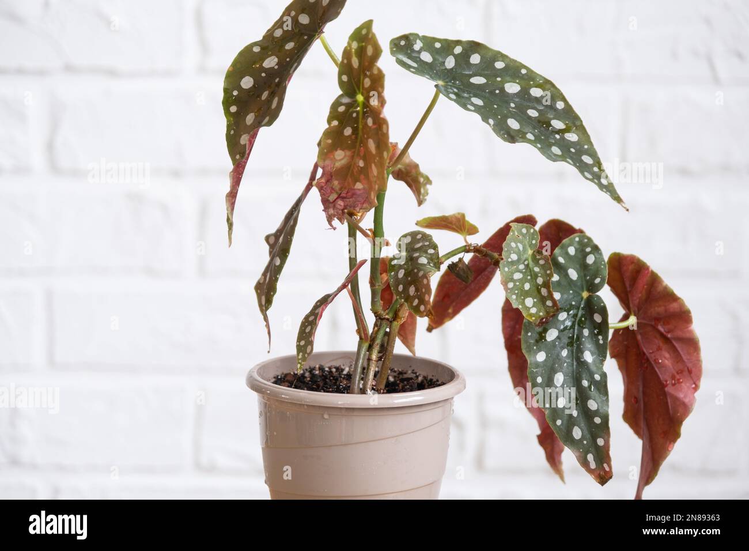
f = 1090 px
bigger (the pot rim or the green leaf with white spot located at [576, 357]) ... green leaf with white spot
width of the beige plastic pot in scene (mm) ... 111
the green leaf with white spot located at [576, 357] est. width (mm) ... 48
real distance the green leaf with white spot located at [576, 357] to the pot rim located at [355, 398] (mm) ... 144
